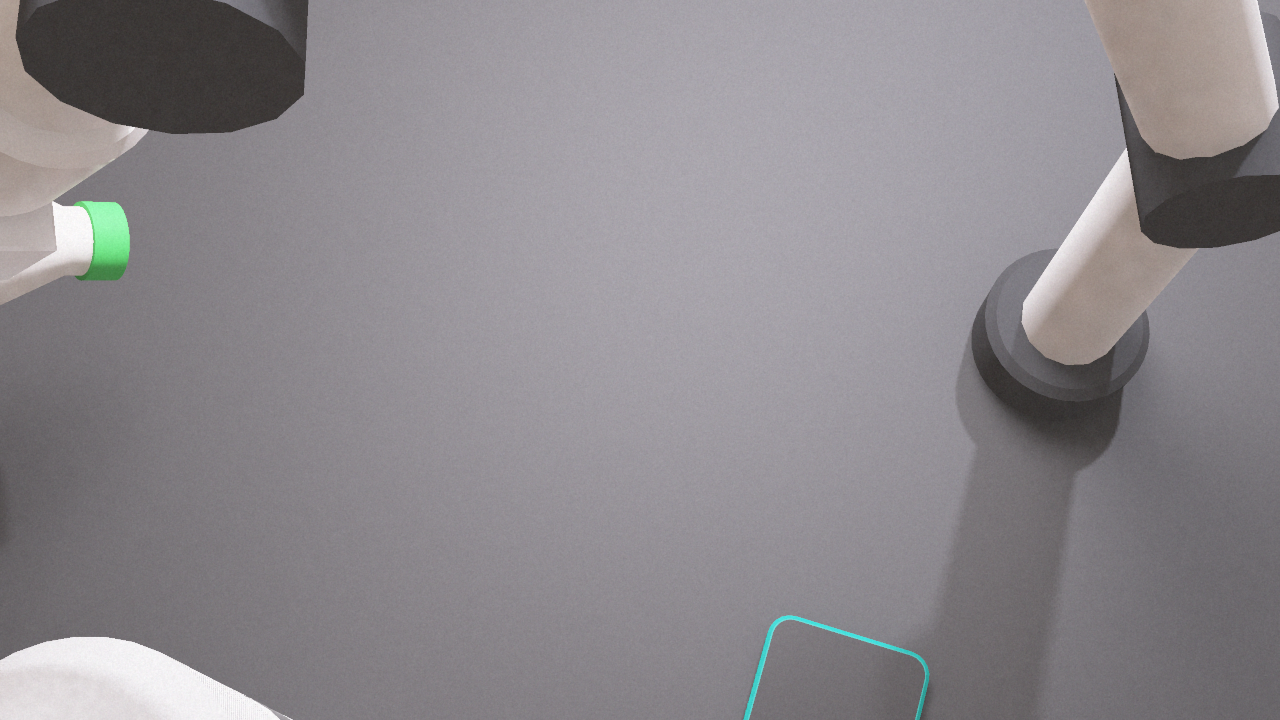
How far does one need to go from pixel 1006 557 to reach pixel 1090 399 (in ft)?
0.248

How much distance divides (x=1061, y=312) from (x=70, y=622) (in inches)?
16.76

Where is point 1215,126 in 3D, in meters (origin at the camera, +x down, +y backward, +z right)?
(-0.067, -0.424, 0.166)

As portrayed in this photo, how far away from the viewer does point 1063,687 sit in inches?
23.85

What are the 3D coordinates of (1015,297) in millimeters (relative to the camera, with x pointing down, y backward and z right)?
(-27, -627, 160)

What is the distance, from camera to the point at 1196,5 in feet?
1.200

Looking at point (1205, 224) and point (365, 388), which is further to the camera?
point (365, 388)

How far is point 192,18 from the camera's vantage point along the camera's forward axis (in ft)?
0.879

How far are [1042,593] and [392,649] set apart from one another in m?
0.274

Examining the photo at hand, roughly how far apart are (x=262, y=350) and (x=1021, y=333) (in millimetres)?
331

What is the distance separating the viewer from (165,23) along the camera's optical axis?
269 mm

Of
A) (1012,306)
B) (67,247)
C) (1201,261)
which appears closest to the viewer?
(67,247)

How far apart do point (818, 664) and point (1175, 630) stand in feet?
0.499

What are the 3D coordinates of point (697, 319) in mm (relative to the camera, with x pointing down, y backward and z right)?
(-18, -661, 26)

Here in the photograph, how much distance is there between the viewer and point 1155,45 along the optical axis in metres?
0.382

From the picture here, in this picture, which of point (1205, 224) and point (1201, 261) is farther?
point (1201, 261)

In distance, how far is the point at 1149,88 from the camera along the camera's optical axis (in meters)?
0.407

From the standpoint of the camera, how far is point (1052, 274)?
579mm

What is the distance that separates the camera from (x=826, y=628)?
60.6 centimetres

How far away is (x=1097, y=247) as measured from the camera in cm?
53.0

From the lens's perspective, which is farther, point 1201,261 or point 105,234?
point 1201,261

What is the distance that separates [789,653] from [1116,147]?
289 millimetres

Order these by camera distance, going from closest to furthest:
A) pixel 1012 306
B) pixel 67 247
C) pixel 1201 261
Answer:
1. pixel 67 247
2. pixel 1012 306
3. pixel 1201 261
